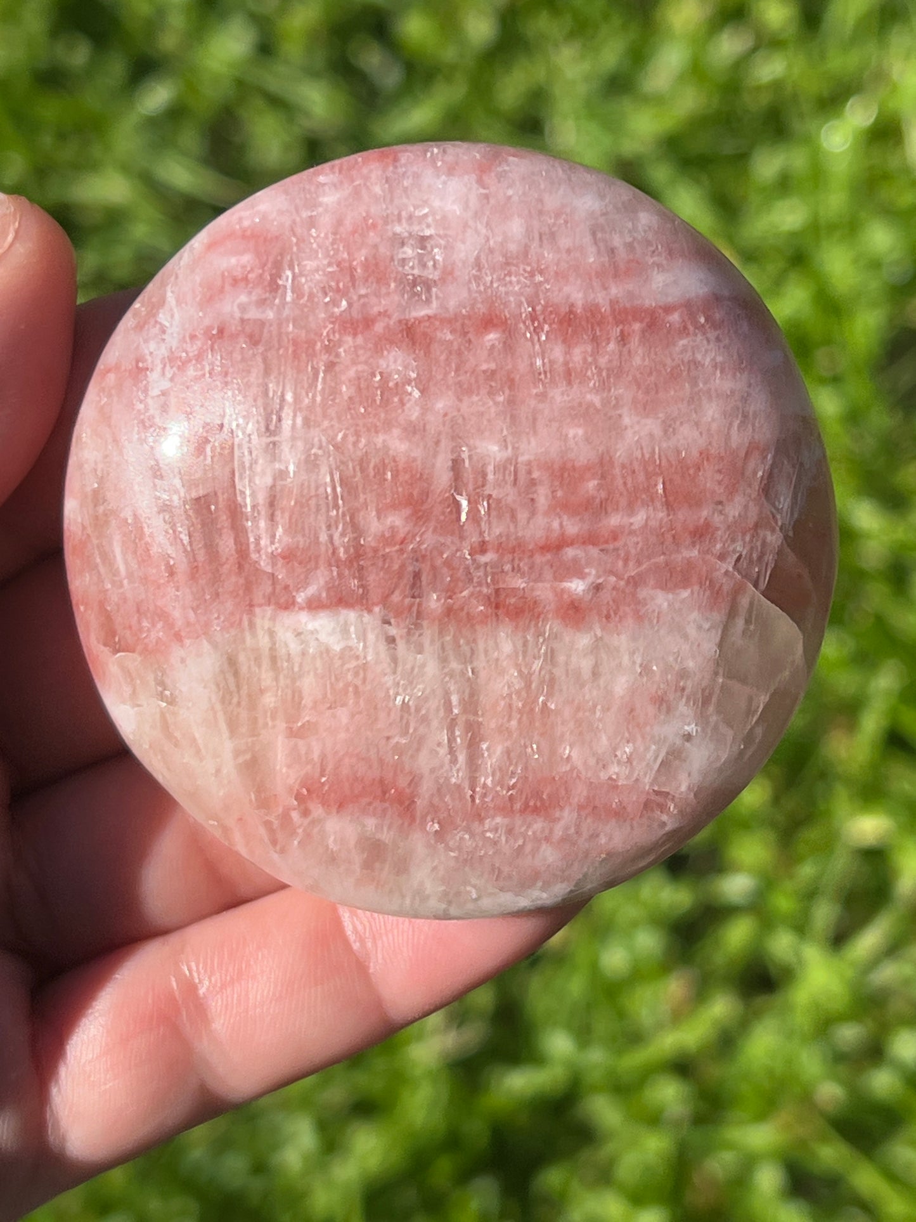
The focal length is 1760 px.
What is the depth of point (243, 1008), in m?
0.19
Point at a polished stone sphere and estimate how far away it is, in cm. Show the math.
Pixel: (451, 528)
Edges: (237, 210), (665, 852)
Span in the image = √((665 − 237)² + (852 − 210)²) = 772 px
Physical span ≈ 6.9 cm
Depth = focal length × physical span ÷ span in the image = 1760 × 6.9 ÷ 772 = 15.7 cm
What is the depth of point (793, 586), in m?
0.16
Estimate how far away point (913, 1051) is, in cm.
20.7
